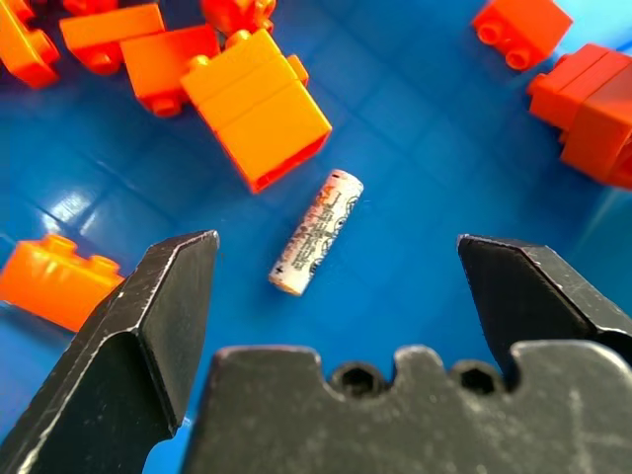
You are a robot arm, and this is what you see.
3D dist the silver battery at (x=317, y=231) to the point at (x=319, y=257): 0.9 cm.
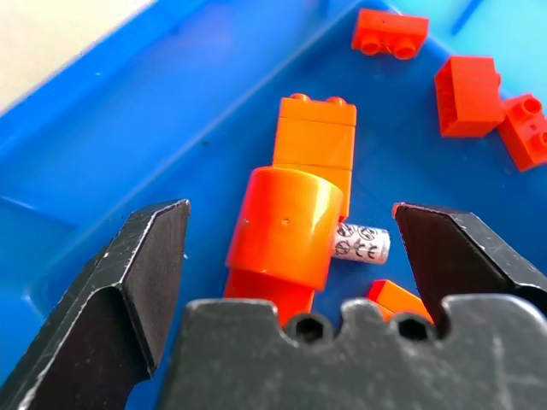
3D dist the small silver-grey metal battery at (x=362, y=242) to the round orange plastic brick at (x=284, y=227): 4.3 cm.
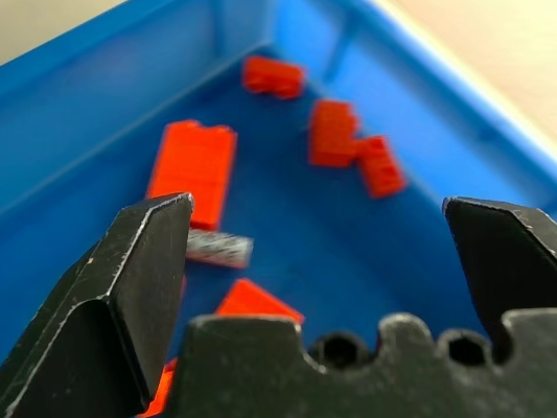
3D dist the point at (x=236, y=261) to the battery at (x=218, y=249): 0.9 cm.
